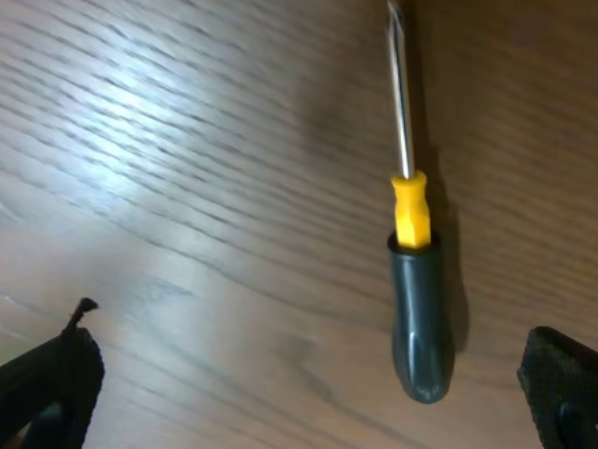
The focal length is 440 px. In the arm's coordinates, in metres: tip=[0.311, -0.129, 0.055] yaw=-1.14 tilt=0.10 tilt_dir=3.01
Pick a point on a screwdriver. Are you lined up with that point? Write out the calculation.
Screwdriver: pixel (421, 328)
Spot straight below the gripper: (318, 206)
Gap right in the image ≈ 0.036 m
Gap up in the image ≈ -0.036 m
Image right, in the arm's axes = (cos(yaw), sin(yaw)) = (cos(-1.14), sin(-1.14)) = (0.418, -0.909)
Image up, in the arm's axes = (-sin(yaw), cos(yaw)) = (0.909, 0.418)
Move = gap right · image right + gap up · image up = 0.036 · (0.418, -0.909) + (-0.036) · (0.909, 0.418) = (-0.018, -0.048) m
New position = tip + move = (0.311, -0.129) + (-0.018, -0.048) = (0.293, -0.177) m
Distance to move = √((-0.018)² + (-0.048)²) = 0.051 m
Lined up (within 0.02 m)? 0.051 ≥ 0.02, so no
